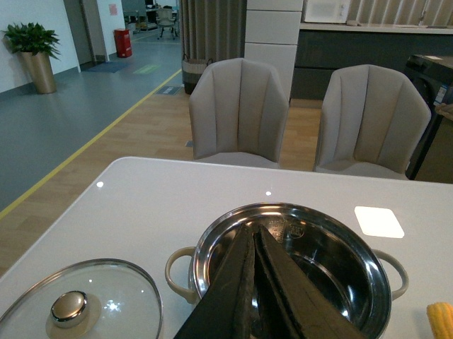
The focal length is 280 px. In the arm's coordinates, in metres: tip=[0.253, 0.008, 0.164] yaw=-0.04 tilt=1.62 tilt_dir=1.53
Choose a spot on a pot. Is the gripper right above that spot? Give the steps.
Pot: pixel (358, 282)
Where the gripper would land: below the picture
Gap right in the picture ≈ 0.176 m
Gap up in the picture ≈ 0.184 m
Picture right, in the arm's axes = (cos(yaw), sin(yaw)) = (cos(-0.04), sin(-0.04)) = (0.999, -0.040)
Picture up, in the arm's axes = (-sin(yaw), cos(yaw)) = (0.040, 0.999)
Move = gap right × picture right + gap up × picture up = 0.176 × (0.999, -0.040) + 0.184 × (0.040, 0.999) = (0.183, 0.177) m
Goal = tip + move = (0.253, 0.008) + (0.183, 0.177) = (0.436, 0.185) m
Length of the move = √(0.183² + 0.177²) = 0.255 m
Lined up (within 0.02 m)? 0.255 ≥ 0.02, so no
